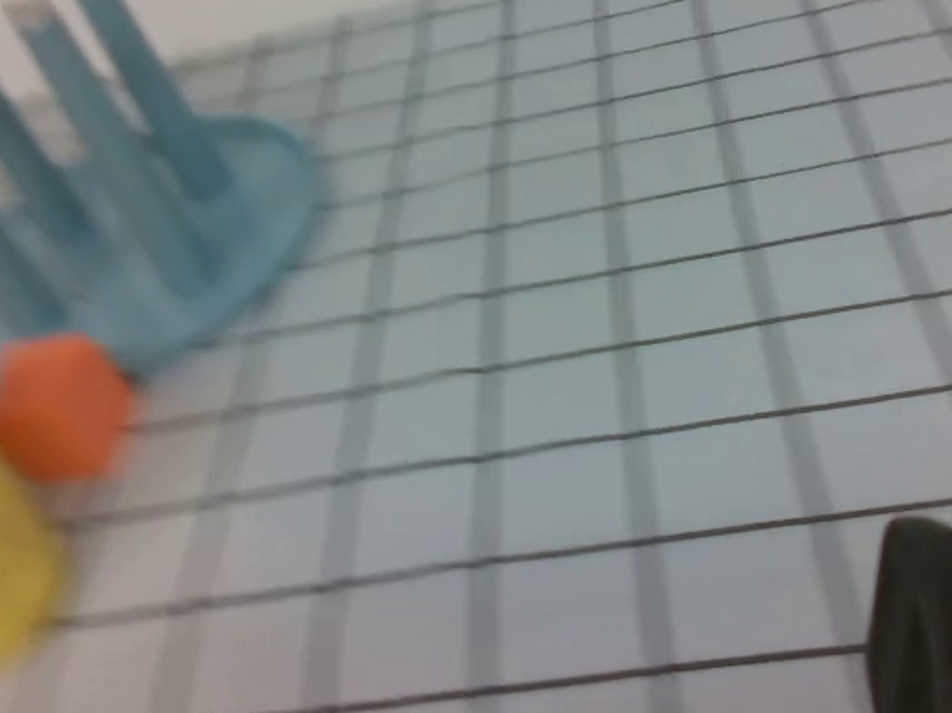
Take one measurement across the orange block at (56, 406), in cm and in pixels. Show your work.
Physical span ≈ 4.8 cm
Edges: (33, 478), (80, 336)
Apparent span = √((80 - 33)² + (478 - 336)²) = 150 px
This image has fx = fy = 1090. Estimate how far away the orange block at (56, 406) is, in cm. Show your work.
Distance from the camera = focal length × physical span / apparent span = 1090 × 4.8 / 150 = 34.9 cm
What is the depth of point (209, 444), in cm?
35.1
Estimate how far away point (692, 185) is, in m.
0.39
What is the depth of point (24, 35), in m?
0.35
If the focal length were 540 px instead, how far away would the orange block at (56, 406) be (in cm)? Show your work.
Distance from the camera = focal length × physical span / apparent span = 540 × 4.8 / 150 = 17.3 cm
